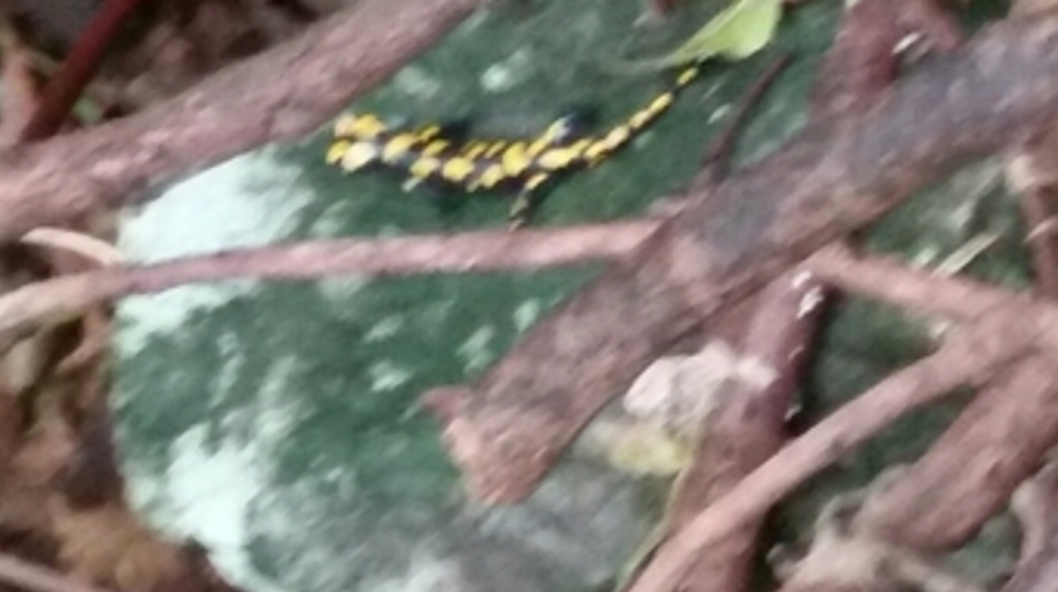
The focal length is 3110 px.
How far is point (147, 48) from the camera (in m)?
1.133
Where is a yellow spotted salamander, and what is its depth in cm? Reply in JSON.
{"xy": [491, 153], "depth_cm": 101.3}
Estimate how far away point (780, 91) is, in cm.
95.1
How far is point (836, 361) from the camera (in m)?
0.899
